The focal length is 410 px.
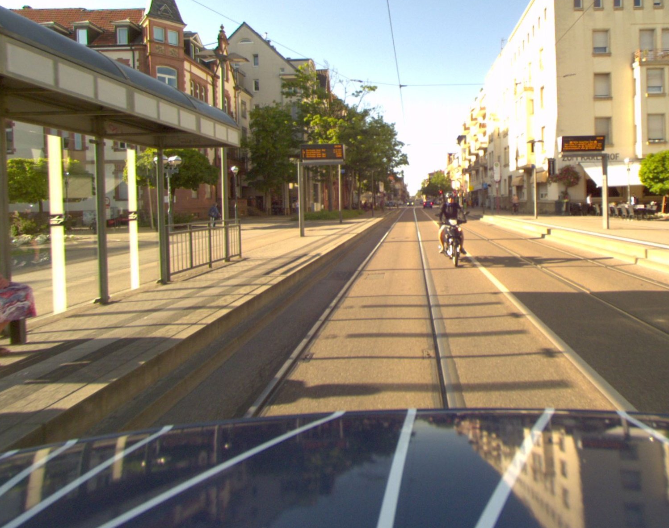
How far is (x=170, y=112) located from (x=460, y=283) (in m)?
5.56

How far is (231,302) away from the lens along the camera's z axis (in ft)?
20.1

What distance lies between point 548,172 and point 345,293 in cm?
2829

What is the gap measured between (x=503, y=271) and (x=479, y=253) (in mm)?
2842

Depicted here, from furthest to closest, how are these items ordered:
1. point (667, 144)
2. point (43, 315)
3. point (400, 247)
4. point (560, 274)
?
point (667, 144) > point (400, 247) > point (560, 274) > point (43, 315)

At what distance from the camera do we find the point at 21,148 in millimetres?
35167

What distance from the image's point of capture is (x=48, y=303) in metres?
5.52

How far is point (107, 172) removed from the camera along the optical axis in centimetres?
3420

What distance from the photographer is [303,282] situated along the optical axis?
7859 millimetres

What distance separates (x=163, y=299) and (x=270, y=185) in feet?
122

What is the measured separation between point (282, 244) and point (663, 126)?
28.5 m

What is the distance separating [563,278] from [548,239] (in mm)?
6718

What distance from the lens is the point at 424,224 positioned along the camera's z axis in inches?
986

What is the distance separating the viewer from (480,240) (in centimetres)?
1474

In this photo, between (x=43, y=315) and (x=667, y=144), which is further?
(x=667, y=144)

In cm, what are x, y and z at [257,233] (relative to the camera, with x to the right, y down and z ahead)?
(-365, -164, 2174)

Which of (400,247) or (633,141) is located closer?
(400,247)

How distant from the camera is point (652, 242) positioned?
379 inches

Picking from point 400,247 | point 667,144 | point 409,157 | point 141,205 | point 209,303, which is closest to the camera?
point 209,303

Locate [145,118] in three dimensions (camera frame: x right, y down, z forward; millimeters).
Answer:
(-1971, -1592, 4676)

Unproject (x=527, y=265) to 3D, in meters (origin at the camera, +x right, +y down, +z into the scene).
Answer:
(4.70, 0.07, 9.28)

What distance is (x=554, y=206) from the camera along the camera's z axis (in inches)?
1108

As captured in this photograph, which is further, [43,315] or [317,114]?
[317,114]
